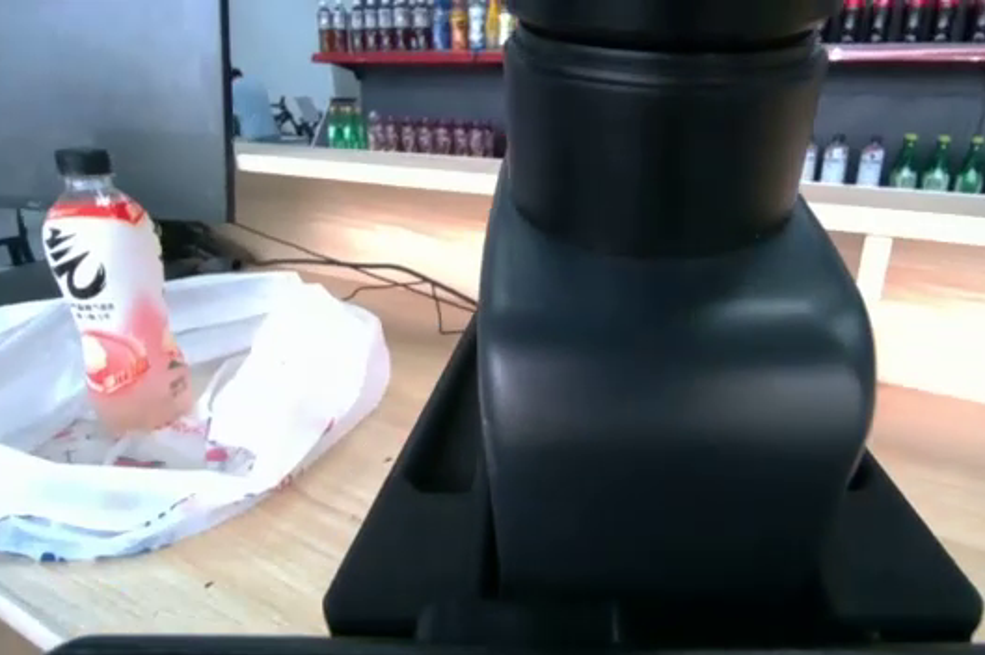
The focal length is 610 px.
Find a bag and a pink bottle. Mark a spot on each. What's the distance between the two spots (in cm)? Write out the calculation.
Bag: at (88, 494), depth ~ 31.7 cm
Pink bottle: at (97, 231), depth ~ 37.9 cm
Gap across the image ~ 15.6 cm
Depth gap = 37.9 - 31.7 = 6.2 cm
Total distance = sqrt(gap across the image**2 + depth gap**2) = sqrt(15.6**2 + 6.2**2) = 16.8 cm
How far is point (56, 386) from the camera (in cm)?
44.3
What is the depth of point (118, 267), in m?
0.39
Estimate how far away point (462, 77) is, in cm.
219.3
